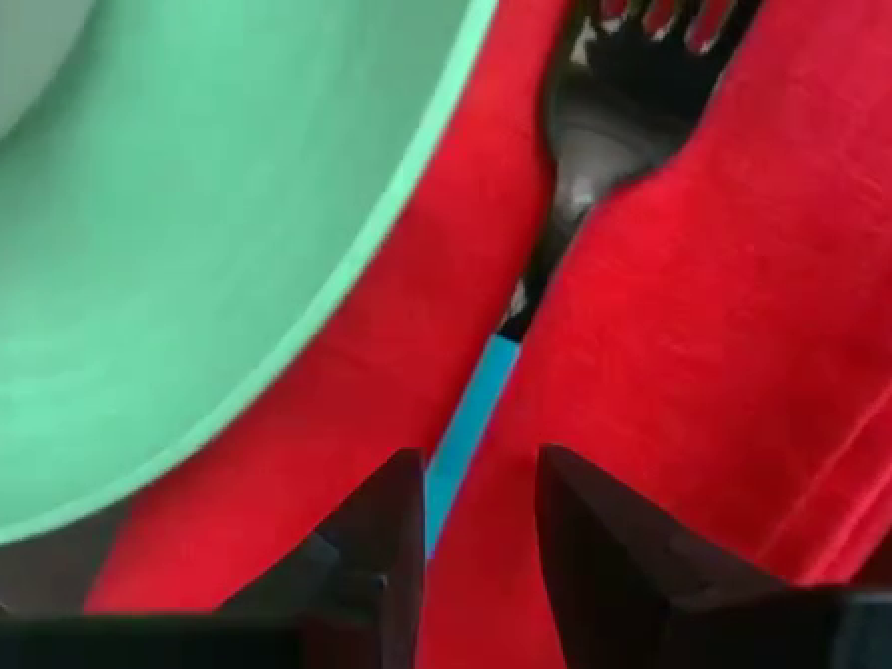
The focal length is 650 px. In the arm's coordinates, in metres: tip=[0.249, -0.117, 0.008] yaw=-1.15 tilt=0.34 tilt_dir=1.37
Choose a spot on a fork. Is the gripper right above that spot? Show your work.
Fork: pixel (603, 120)
Where the gripper would land: (482, 459)
Gap right in the picture ~ 0.018 m
Gap up in the picture ~ 0.057 m
Picture right, in the arm's axes = (cos(yaw), sin(yaw)) = (cos(-1.15), sin(-1.15)) = (0.408, -0.913)
Picture up, in the arm's axes = (-sin(yaw), cos(yaw)) = (0.913, 0.408)
Move = gap right * picture right + gap up * picture up = 0.018 * (0.408, -0.913) + 0.057 * (0.913, 0.408) = (0.059, 0.007) m
New position = tip + move = (0.249, -0.117) + (0.059, 0.007) = (0.308, -0.110) m
Distance to move = sqrt(0.059**2 + 0.007**2) = 0.059 m
Lined up (within 0.02 m)? 0.059 >= 0.02, so no
